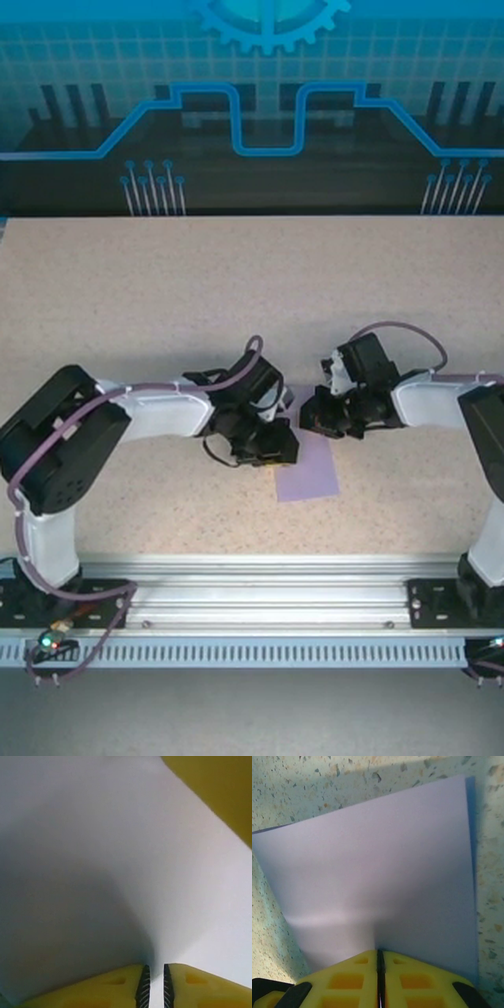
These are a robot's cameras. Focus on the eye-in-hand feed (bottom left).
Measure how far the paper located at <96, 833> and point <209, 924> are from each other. about 5.6 cm
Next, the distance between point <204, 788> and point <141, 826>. about 2.1 cm
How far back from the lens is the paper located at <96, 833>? about 6.7 cm
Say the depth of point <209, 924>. about 10.3 cm
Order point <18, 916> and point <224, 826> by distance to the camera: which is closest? point <18, 916>
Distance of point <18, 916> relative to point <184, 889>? about 4.6 cm
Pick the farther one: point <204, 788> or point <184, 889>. point <184, 889>
